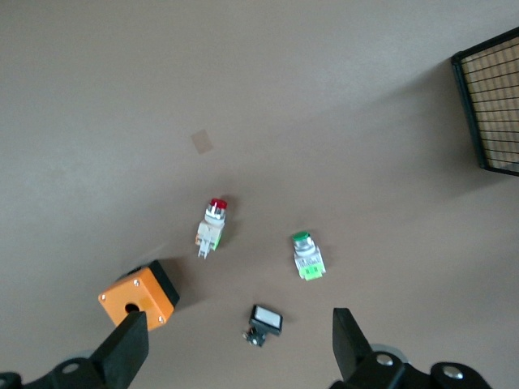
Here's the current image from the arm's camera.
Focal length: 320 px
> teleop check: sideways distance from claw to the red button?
5.7 cm to the left.
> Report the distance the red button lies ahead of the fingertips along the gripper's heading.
27.2 cm.
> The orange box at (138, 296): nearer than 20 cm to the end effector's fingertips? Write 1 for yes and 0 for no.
0
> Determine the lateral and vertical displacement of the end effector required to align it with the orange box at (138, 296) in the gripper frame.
16.1 cm to the left, 9.7 cm down.
